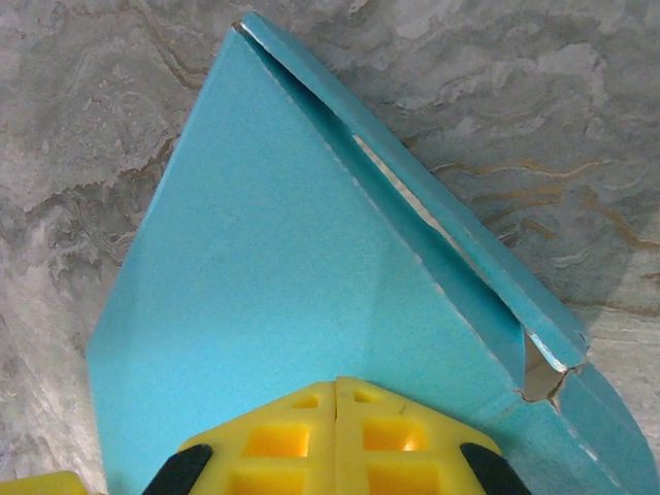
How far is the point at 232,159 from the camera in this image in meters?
0.124

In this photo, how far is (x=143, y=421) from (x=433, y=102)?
0.579 feet

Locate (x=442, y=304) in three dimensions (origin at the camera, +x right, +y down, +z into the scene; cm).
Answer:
(2.2, 1.1, 7.9)

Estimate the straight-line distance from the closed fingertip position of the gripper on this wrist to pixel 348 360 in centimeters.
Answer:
0.9

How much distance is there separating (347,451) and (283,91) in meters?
0.089

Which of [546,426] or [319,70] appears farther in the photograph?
[319,70]

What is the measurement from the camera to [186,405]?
15.3cm

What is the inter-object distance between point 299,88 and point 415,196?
0.151 feet

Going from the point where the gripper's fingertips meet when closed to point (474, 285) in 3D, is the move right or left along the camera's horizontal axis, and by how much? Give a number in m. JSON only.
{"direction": "right", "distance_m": 0.029}

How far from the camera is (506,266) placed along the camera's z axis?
8.5cm

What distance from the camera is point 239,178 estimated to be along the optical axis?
4.79 inches

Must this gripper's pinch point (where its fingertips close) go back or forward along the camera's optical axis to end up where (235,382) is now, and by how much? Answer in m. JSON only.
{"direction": "forward", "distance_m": 0.035}

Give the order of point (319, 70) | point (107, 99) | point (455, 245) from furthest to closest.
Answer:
1. point (107, 99)
2. point (319, 70)
3. point (455, 245)

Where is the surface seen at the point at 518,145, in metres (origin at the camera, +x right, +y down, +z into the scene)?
(0.050, -0.027, 0.106)

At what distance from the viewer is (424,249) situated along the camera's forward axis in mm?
86

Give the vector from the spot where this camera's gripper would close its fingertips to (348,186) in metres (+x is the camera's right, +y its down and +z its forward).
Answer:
(0.003, -0.050, 0.001)

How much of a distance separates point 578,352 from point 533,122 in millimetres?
60

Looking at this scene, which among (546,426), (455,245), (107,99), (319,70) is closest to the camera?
(546,426)

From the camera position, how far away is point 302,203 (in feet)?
0.341

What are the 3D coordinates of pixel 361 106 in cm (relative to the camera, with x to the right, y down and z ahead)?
(0.9, -4.3, 12.2)

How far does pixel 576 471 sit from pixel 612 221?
0.059 m

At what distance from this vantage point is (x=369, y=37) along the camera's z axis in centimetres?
12.8

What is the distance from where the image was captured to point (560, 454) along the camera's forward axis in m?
0.067

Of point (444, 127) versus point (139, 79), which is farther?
point (139, 79)

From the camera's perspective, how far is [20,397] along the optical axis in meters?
0.454

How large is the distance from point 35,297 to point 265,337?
1.180ft
